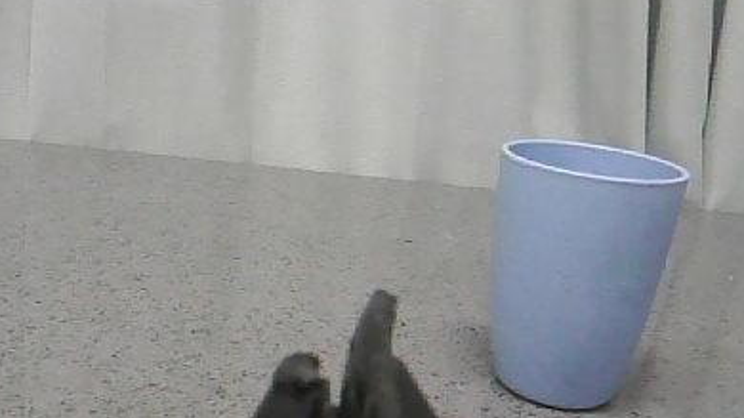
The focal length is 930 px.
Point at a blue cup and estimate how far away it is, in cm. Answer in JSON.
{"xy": [586, 212], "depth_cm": 36.9}
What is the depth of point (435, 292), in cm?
53.4
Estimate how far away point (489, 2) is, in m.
0.765
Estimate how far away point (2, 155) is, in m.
0.723
